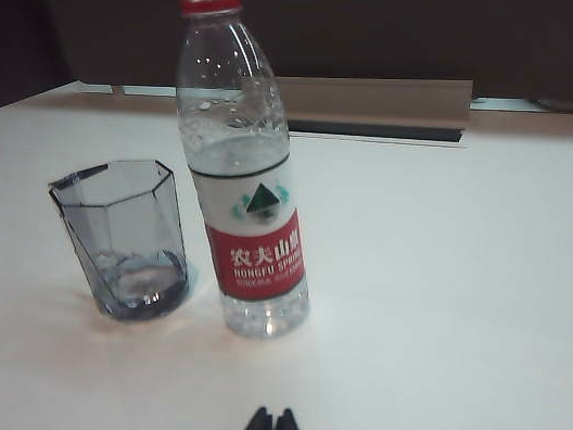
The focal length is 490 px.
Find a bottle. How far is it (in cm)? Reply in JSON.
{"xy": [232, 122], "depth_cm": 26.3}
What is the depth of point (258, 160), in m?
0.274
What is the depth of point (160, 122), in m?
0.799
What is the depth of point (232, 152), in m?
0.269
